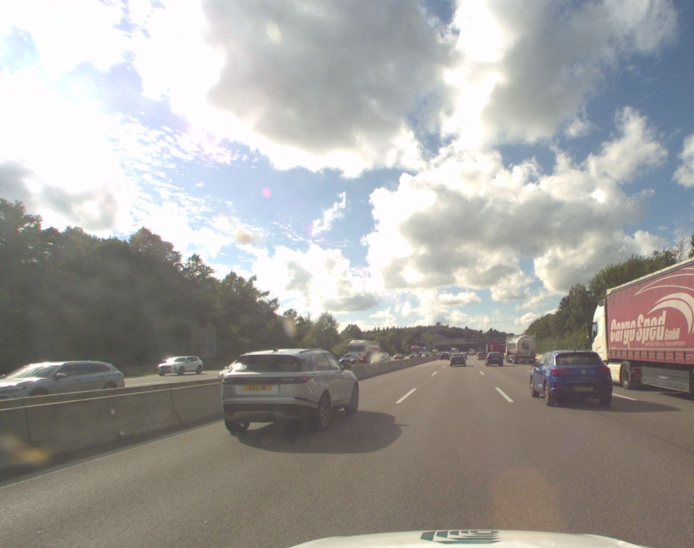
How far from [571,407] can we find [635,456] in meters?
6.01

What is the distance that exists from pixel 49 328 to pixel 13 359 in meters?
20.3

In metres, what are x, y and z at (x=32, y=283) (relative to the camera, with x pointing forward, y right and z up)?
(56.61, -30.40, -1.67)

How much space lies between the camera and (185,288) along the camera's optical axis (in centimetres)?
7658

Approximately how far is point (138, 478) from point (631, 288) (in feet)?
52.8

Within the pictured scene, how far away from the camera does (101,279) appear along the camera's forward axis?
74435 mm

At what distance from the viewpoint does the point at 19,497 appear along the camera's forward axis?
5.91 meters

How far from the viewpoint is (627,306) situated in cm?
1613

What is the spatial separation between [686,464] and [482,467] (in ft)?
8.78

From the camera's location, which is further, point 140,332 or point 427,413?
point 140,332

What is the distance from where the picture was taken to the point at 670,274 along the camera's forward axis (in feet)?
41.6

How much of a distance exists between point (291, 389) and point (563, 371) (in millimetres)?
6556

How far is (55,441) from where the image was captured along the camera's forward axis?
8311mm

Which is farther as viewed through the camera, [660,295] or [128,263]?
[128,263]

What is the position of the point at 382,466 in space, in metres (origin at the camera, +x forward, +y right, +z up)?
(6.15, 0.48, -2.54)

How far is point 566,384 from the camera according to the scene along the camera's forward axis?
1036 centimetres

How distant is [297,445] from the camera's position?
313 inches

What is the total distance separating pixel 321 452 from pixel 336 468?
118 centimetres

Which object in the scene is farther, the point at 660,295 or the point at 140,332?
the point at 140,332

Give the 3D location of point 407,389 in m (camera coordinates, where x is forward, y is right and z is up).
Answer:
(19.39, 2.58, -4.75)

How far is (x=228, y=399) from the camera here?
24.9ft

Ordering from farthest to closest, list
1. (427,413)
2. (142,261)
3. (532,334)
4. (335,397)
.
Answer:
(142,261), (532,334), (427,413), (335,397)

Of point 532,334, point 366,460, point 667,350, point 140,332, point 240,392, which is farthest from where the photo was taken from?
point 140,332
